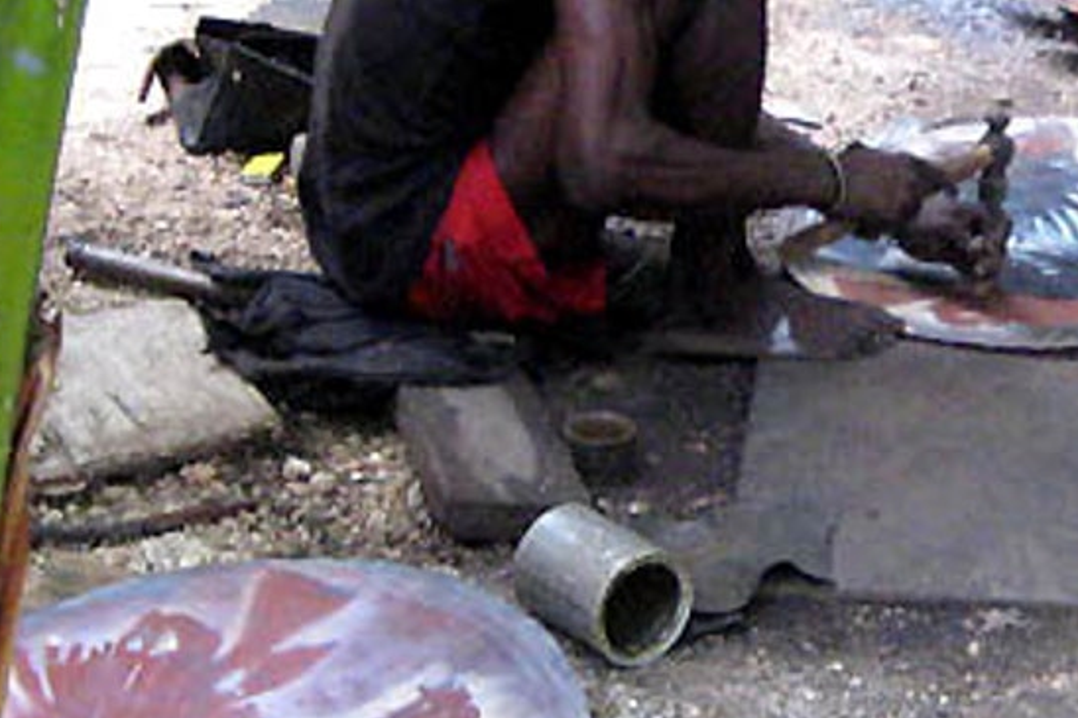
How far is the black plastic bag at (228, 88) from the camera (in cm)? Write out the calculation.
Edge pixels: (140, 89), (312, 89)
Physical span ≈ 27.3 cm
Span in the image = 312 − 140 = 172 px
Focal length ≈ 2620 px
Depth = focal length × physical span / span in the image = 2620 × 27.3 / 172 = 415.8 cm
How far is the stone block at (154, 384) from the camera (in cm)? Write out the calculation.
Edge pixels: (40, 420), (279, 420)
Physical span ≈ 30.3 cm
Span in the image = 279 − 40 = 239 px
Depth = focal length × physical span / span in the image = 2620 × 30.3 / 239 = 332.2 cm
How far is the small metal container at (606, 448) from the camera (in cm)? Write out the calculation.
Edge pixels: (601, 409), (601, 488)
Physical span ≈ 10.2 cm
Span in the image = 488 − 409 = 79 px
Depth = focal length × physical span / span in the image = 2620 × 10.2 / 79 = 338.3 cm
